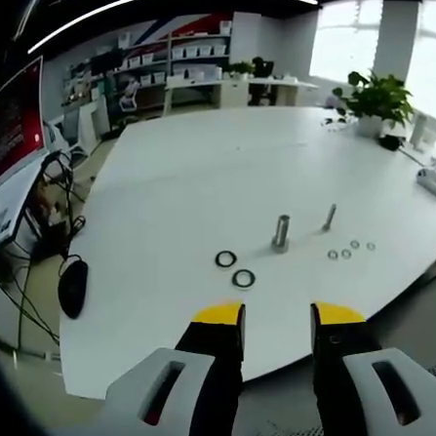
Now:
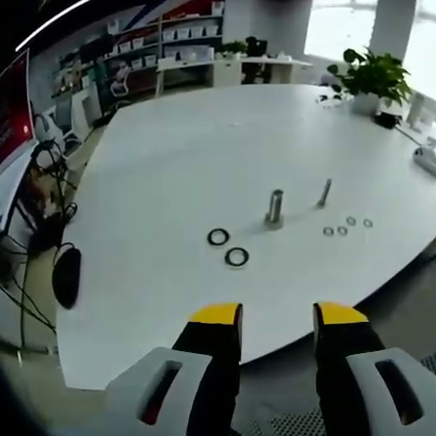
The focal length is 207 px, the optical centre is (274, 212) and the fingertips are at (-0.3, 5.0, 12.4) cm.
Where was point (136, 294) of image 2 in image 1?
[141, 308]
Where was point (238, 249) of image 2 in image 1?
[245, 271]
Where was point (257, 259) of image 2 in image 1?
[264, 281]
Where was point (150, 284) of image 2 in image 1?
[157, 300]
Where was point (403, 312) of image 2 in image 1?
[404, 330]
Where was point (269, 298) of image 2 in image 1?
[274, 318]
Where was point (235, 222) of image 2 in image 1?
[242, 245]
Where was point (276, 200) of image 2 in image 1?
[283, 225]
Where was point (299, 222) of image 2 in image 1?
[305, 246]
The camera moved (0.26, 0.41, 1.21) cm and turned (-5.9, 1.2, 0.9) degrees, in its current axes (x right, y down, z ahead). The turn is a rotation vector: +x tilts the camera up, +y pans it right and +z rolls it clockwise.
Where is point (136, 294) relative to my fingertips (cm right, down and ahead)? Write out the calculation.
Same point in image 1: (141, 308)
Lens distortion: too large to triangulate
Depth by eye: about 23.0 cm
Right of the camera: about -19.8 cm
Down from the camera: about 11.6 cm
From the fingertips = (right, down, depth) - fingertips = (-19.8, 11.6, 23.0) - (-0.3, 5.0, 12.4) = (-19.5, 6.6, 10.6) cm
Between the fingers? no
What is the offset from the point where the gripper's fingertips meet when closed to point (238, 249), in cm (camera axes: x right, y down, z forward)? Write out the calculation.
Same point in image 1: (245, 271)
Lens distortion: small
Corrected for the turn = (245, 271) rotated by (5.9, -1.2, -0.9) degrees = (242, 249)
Shift in x = 242 - 238 = 4 px, too small to triangulate
Depth by eye: about 30.6 cm
Right of the camera = (x - centre x) * depth / focal length = (238 - 274) * 30.6 / 207 = -5.3 cm
Down from the camera = (y - centre y) * depth / focal length = (249 - 212) * 30.6 / 207 = 5.5 cm
From the fingertips = (right, down, depth) - fingertips = (-5.3, 5.5, 30.6) - (-0.3, 5.0, 12.4) = (-5.0, 0.5, 18.2) cm
Between the fingers? no
